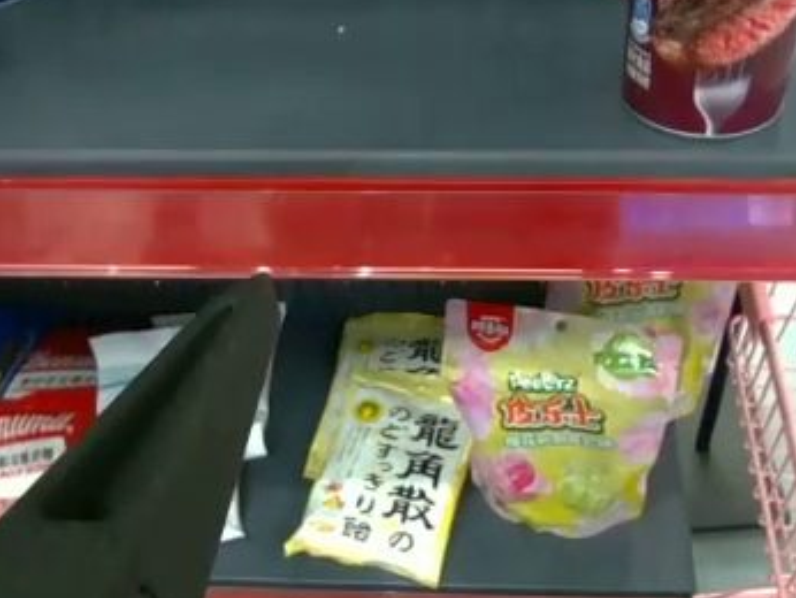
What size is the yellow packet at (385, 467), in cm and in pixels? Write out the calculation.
True span ≈ 16.6 cm
Opposite edges: (361, 565), (407, 384)
Span in the image = √((407 - 361)² + (565 - 384)²) = 187 px
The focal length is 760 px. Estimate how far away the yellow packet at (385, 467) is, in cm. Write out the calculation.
Distance = focal length × true span / span in the image = 760 × 16.6 / 187 = 67.5 cm
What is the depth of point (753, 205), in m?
0.285
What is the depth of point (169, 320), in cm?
73.2
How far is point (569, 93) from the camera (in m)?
0.317
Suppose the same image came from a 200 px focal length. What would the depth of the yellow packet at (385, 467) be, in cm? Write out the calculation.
Distance = focal length × true span / span in the image = 200 × 16.6 / 187 = 17.8 cm
